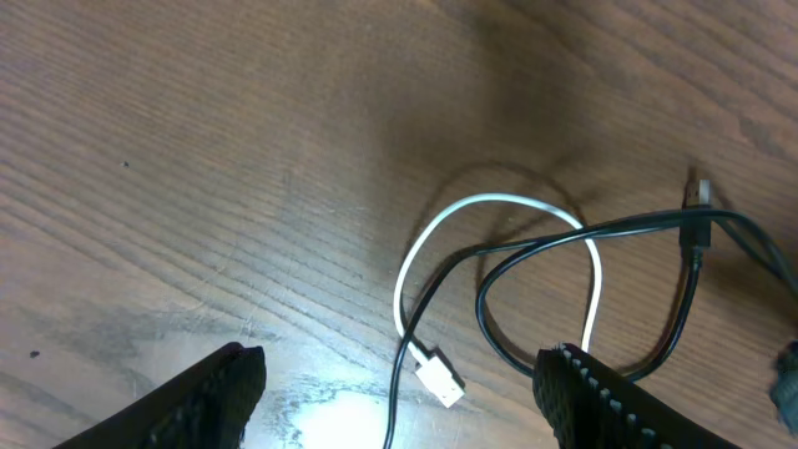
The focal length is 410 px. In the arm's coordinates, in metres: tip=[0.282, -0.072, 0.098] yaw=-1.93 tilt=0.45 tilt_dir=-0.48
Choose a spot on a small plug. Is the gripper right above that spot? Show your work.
Small plug: pixel (433, 373)
Spot straight below the gripper: (387, 291)
Error right in the picture ≈ 0.023 m
Error up in the picture ≈ -0.042 m
Picture right, in the arm's axes = (cos(yaw), sin(yaw)) = (cos(-1.93), sin(-1.93)) = (-0.352, -0.936)
Picture up, in the arm's axes = (-sin(yaw), cos(yaw)) = (0.936, -0.352)
Move = error right × picture right + error up × picture up = 0.023 × (-0.352, -0.936) + (-0.042) × (0.936, -0.352) = (-0.047, -0.007) m
New position = tip + move = (0.282, -0.072) + (-0.047, -0.007) = (0.235, -0.079) m
Length of the move = √((-0.047)² + (-0.007)²) = 0.048 m
Lined up (within 0.02 m)? 0.048 ≥ 0.02, so no
